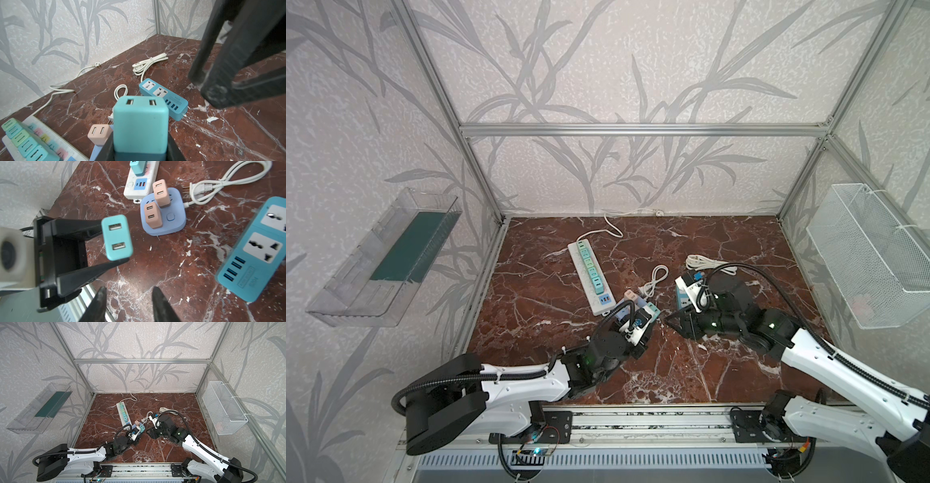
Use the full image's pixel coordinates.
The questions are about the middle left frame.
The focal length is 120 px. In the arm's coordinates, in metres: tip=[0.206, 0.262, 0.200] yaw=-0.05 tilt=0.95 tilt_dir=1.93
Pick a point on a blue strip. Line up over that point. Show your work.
Blue strip: at (255, 264)
Where the gripper would land: (170, 280)
Gap right in the image ≈ 0.133 m
Gap up in the image ≈ 0.024 m
Image right, in the arm's axes = (cos(yaw), sin(yaw)) = (cos(-0.05), sin(-0.05)) = (0.999, -0.050)
Image up, in the arm's axes = (-sin(yaw), cos(yaw)) = (0.050, 0.999)
Move = gap right · image right + gap up · image up = 0.133 · (0.999, -0.050) + 0.024 · (0.050, 0.999) = (0.134, 0.017) m
New position = tip + move = (0.206, 0.262) + (0.134, 0.017) = (0.340, 0.279) m
Distance to move = √(0.134² + 0.017²) = 0.135 m
Lined up before moving (within 0.02 m)? 0.135 ≥ 0.02, so no
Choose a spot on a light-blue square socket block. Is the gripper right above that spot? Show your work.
Light-blue square socket block: at (173, 220)
Where the gripper would land: (170, 280)
Gap right in the image ≈ 0.026 m
Gap up in the image ≈ 0.112 m
Image right, in the arm's axes = (cos(yaw), sin(yaw)) = (cos(-0.05), sin(-0.05)) = (0.999, -0.050)
Image up, in the arm's axes = (-sin(yaw), cos(yaw)) = (0.050, 0.999)
Move = gap right · image right + gap up · image up = 0.026 · (0.999, -0.050) + 0.112 · (0.050, 0.999) = (0.032, 0.111) m
New position = tip + move = (0.206, 0.262) + (0.032, 0.111) = (0.238, 0.373) m
Distance to move = √(0.032² + 0.111²) = 0.116 m
Lined up (within 0.02 m)? 0.116 ≥ 0.02, so no
